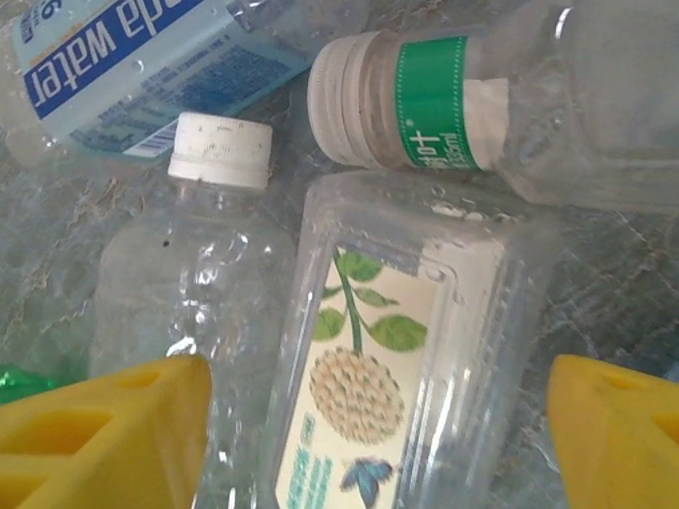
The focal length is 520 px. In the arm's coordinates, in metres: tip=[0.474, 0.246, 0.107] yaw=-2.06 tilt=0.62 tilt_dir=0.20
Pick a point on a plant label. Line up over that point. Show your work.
Plant label: pixel (400, 364)
Going straight down, the gripper lands at: (417, 352)
Offset right in the image ≈ -0.004 m
Offset up in the image ≈ -0.003 m
Image right, in the arm's axes = (cos(yaw), sin(yaw)) = (cos(-2.06), sin(-2.06)) = (-0.470, -0.883)
Image up, in the arm's axes = (-sin(yaw), cos(yaw)) = (0.883, -0.470)
Move = offset right * image right + offset up * image up = -0.004 * (-0.470, -0.883) + (-0.003) * (0.883, -0.470) = (-0.001, 0.005) m
New position = tip + move = (0.474, 0.246) + (-0.001, 0.005) = (0.473, 0.251) m
Length of the move = sqrt((-0.001)^2 + 0.005^2) = 0.005 m
Lined up already (within 0.02 m)? 0.005 < 0.02, so yes
